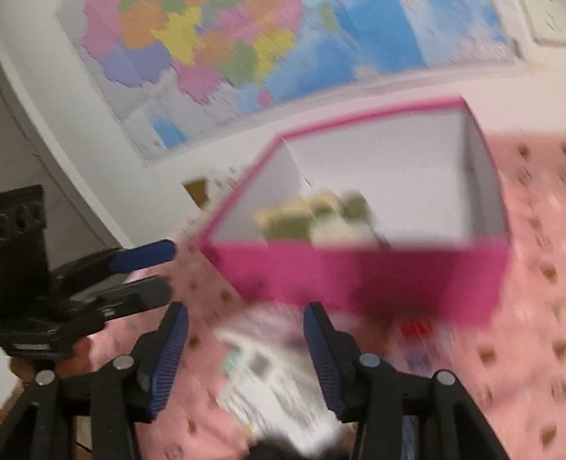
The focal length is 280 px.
- further back: the point at (x=252, y=43) or the point at (x=74, y=75): point at (x=74, y=75)
- sensor-to-point at (x=50, y=211) distance (m): 1.02
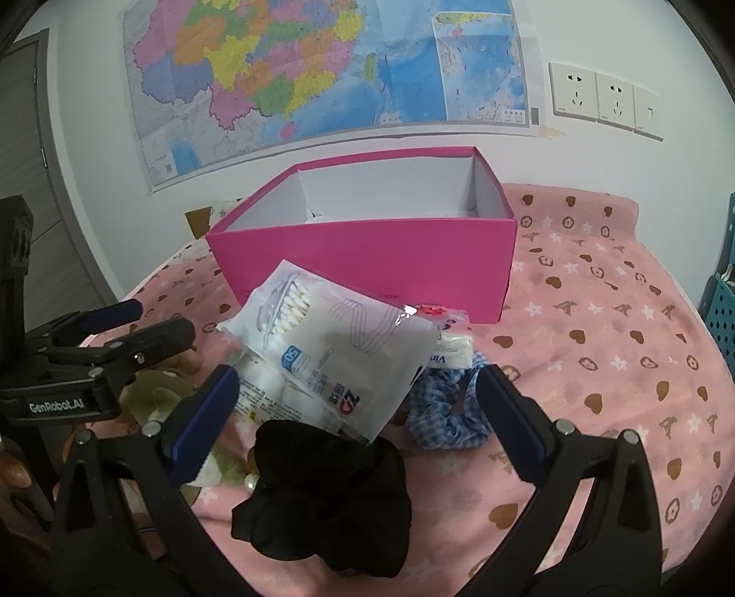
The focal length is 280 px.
- further back: the point at (x=292, y=353) or the point at (x=515, y=115): point at (x=515, y=115)
- sensor-to-point at (x=367, y=62) distance (m): 0.33
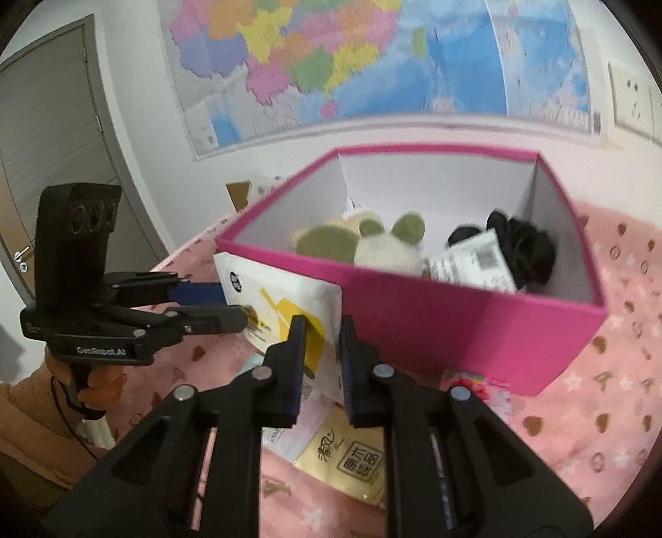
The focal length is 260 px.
- further back: the point at (x=500, y=198) or the point at (x=217, y=188): point at (x=217, y=188)
- sensor-to-point at (x=535, y=240) distance (m): 0.17
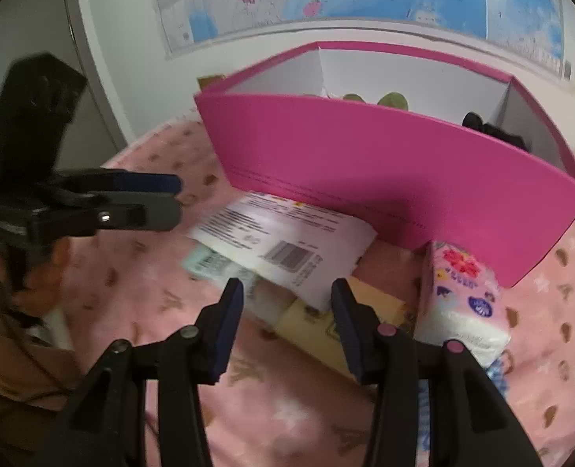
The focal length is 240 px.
- further back: the point at (x=406, y=166) or the point at (x=257, y=218): point at (x=257, y=218)
- sensor-to-point at (x=274, y=156) distance (m): 0.17
